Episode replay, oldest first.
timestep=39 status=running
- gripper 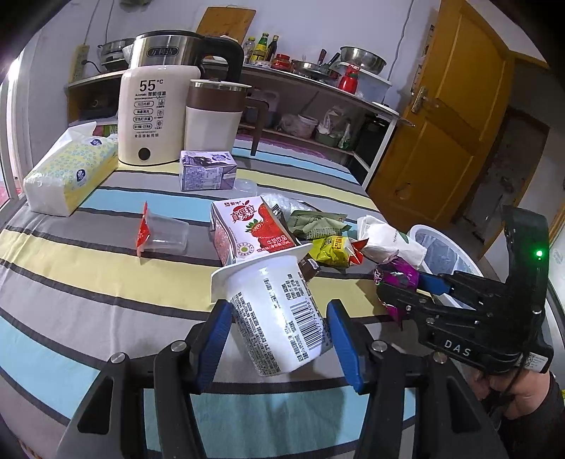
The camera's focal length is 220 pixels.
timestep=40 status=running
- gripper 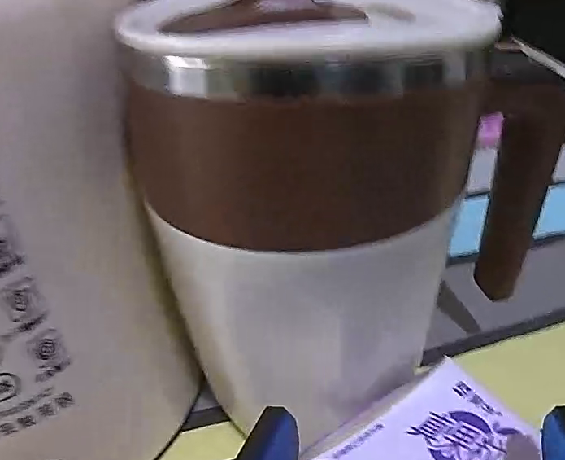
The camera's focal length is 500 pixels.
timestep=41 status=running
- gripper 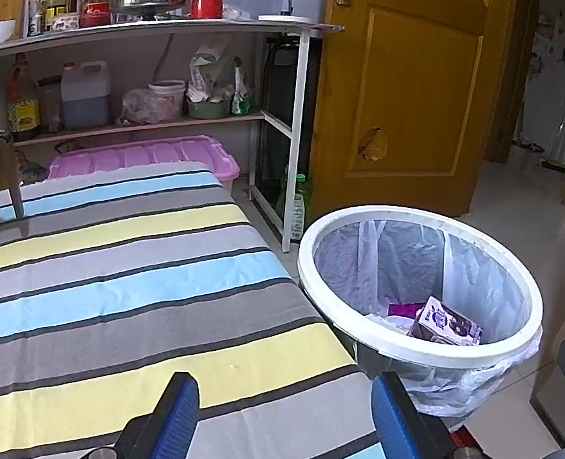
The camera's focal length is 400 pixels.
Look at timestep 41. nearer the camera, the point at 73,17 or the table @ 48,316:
table @ 48,316
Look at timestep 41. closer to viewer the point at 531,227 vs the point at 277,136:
point at 277,136
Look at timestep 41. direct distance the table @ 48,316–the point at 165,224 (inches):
6.3
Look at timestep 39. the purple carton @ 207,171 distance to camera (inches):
9.4
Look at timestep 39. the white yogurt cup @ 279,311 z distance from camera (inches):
4.1
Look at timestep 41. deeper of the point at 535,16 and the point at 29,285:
point at 535,16
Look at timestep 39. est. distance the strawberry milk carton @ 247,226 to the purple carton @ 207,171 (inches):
4.5
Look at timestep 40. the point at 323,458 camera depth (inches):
4.7
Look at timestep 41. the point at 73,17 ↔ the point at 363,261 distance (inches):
45.3
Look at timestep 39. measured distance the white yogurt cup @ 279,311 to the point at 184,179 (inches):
8.2
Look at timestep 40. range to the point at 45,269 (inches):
4.3
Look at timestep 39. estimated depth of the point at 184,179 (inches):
9.3
